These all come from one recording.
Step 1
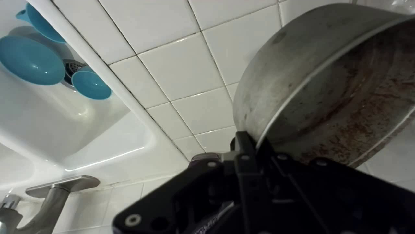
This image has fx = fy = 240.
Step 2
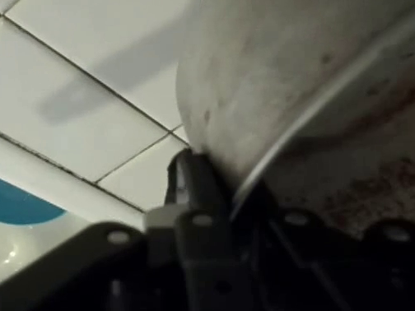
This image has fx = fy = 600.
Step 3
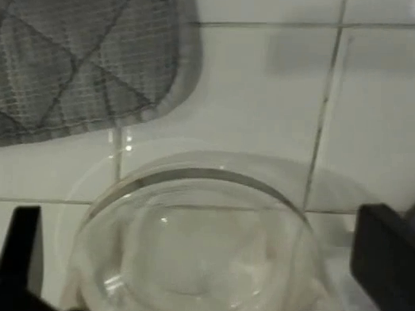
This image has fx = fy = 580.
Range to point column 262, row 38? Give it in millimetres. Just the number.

311

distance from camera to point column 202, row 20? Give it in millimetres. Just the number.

304

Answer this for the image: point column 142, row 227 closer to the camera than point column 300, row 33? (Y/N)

N

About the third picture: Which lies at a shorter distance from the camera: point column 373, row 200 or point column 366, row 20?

point column 366, row 20

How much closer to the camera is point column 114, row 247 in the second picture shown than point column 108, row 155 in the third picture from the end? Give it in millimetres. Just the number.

511

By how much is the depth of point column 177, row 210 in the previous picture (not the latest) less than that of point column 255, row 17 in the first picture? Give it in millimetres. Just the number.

186

